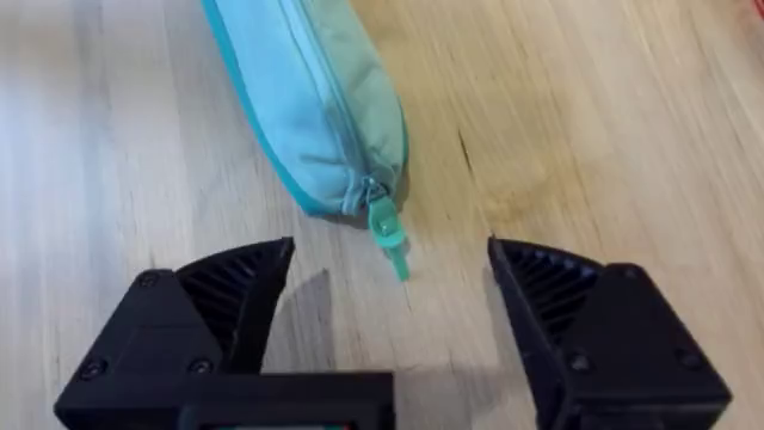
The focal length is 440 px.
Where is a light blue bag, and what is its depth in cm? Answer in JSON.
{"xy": [308, 77], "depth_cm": 20.8}
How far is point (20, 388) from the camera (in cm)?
26.0
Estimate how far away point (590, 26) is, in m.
0.307
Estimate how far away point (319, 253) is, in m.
0.273
